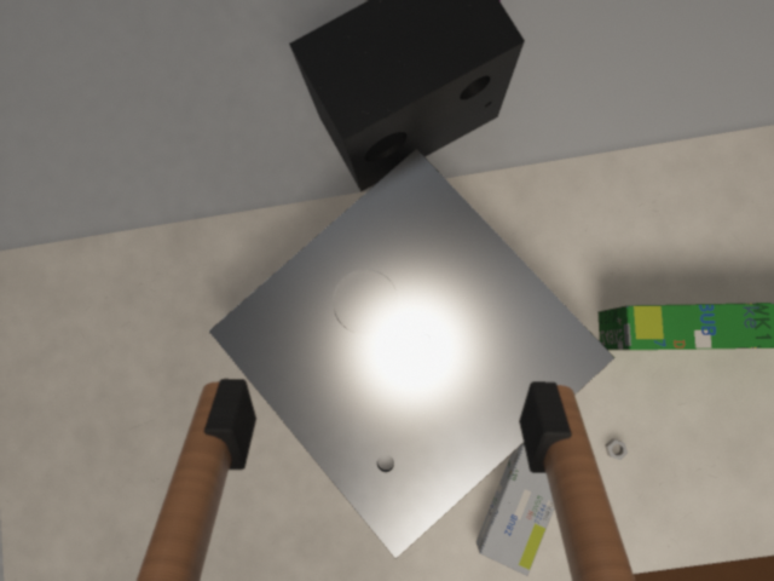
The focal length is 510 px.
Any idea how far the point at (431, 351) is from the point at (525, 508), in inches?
5

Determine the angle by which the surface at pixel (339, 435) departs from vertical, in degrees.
90

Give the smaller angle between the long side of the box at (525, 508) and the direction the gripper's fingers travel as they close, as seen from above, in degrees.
67

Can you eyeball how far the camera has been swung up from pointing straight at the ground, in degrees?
7

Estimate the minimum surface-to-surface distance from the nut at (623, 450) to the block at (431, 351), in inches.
2

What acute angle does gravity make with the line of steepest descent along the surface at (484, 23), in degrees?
90

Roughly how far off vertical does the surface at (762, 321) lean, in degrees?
90

